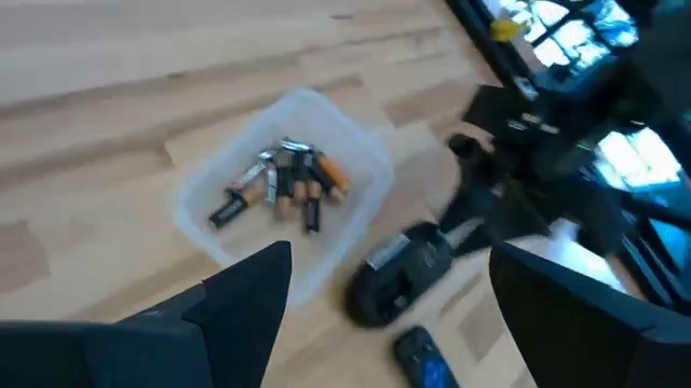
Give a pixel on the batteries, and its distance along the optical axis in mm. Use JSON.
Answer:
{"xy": [279, 185], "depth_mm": 328}

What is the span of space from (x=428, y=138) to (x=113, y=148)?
1.151 ft

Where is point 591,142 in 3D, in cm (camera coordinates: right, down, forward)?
(18.7, -4.2, 26.6)

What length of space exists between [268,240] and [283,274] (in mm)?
211

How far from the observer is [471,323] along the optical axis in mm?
379

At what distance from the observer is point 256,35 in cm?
38.8

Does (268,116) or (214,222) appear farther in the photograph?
(268,116)

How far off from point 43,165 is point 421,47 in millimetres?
495

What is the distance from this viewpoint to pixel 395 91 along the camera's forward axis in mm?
471

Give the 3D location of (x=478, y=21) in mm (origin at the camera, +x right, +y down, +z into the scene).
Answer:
(251, -338, 665)

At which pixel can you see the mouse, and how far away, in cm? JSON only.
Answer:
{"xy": [397, 277], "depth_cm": 32.4}

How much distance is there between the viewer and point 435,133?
18.86 inches

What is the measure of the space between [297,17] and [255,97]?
0.150 m

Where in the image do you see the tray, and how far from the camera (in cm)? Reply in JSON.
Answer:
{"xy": [356, 146], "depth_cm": 39.5}

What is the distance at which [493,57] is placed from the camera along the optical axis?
25.48 inches

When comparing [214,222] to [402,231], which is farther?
[402,231]

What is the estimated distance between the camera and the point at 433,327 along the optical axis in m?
0.353

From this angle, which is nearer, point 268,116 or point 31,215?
point 31,215

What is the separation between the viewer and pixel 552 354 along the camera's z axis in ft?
0.250

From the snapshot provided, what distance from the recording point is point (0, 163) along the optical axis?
0.234 meters
